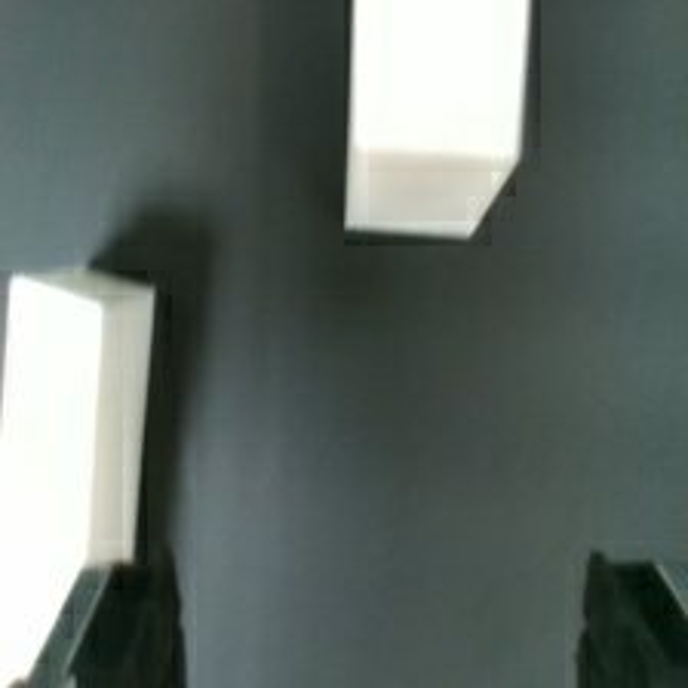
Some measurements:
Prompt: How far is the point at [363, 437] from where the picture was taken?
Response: 14.3 cm

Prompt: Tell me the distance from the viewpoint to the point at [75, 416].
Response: 10.8 cm

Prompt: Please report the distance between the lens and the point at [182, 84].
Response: 13.6 cm

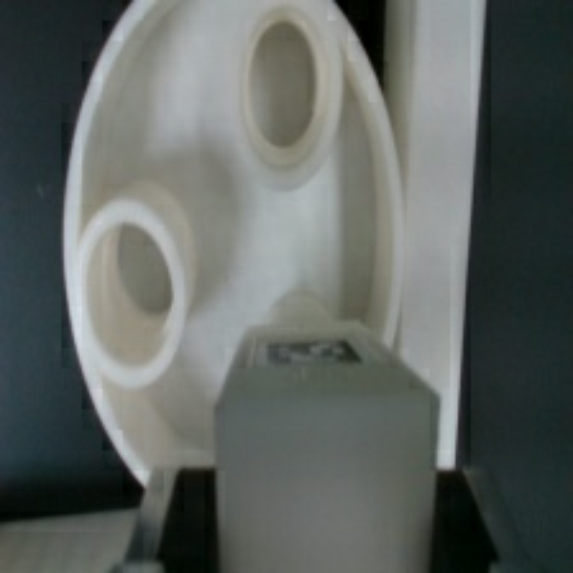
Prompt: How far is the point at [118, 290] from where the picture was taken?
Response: 14.4 cm

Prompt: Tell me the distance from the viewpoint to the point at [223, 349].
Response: 15.2 cm

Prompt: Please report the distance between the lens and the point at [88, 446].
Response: 15.9 cm

